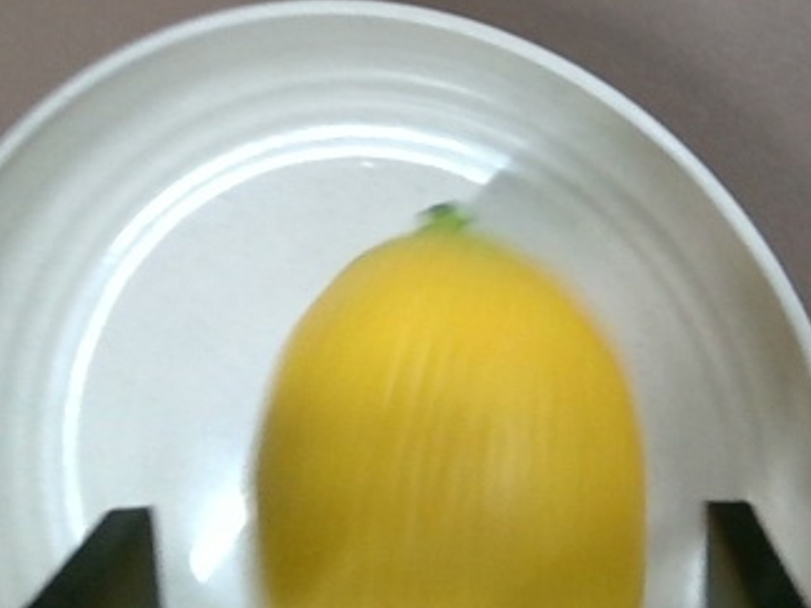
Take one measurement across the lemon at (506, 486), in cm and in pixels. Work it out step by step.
Physical size ≈ 6.9 cm
Edge pixels: (256, 486), (644, 486)
Size in pixels = 644 − 256 = 388 px
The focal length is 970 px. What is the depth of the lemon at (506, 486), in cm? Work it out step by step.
Depth = focal length × physical size / size in pixels = 970 × 6.9 / 388 = 17.2 cm
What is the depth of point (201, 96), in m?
0.20
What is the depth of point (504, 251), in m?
0.18
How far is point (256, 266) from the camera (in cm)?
20.7
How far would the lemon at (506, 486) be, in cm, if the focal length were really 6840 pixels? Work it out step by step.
Depth = focal length × physical size / size in pixels = 6840 × 6.9 / 388 = 121.6 cm
